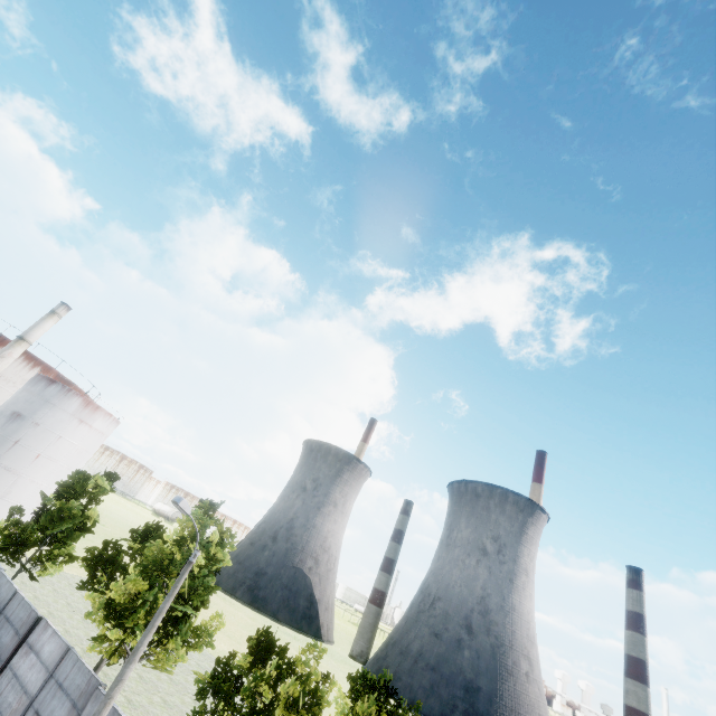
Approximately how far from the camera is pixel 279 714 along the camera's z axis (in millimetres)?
13320

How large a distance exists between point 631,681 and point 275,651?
8525cm

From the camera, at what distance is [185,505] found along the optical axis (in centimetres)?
1374

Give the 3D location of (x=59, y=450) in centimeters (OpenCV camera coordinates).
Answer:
(-4013, 1242, 4819)

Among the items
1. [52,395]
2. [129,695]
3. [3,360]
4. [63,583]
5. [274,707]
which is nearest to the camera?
[274,707]

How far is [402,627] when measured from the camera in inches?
2950

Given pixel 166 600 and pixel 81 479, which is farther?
pixel 81 479

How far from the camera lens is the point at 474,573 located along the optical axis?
75.1 m

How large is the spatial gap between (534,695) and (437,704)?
18.6 meters

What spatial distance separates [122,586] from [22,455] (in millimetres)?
43815

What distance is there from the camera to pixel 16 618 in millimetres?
17000

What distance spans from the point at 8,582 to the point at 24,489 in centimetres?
3620

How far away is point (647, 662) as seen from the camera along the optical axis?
2596 inches

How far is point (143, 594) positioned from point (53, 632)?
13.1ft

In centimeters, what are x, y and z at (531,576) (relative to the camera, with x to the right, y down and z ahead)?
(3787, 4761, 7794)

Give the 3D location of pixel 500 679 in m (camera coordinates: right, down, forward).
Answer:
(24.83, 55.98, 62.31)

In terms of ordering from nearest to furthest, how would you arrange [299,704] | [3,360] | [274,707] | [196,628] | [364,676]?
[274,707] → [299,704] → [364,676] → [196,628] → [3,360]

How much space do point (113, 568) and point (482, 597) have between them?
7280 centimetres

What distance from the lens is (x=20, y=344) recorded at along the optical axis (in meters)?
44.6

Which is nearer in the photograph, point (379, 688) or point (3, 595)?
point (379, 688)

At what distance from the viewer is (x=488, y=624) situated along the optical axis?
68250 millimetres

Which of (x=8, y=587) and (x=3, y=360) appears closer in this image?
(x=8, y=587)

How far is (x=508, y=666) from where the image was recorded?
64.3 m
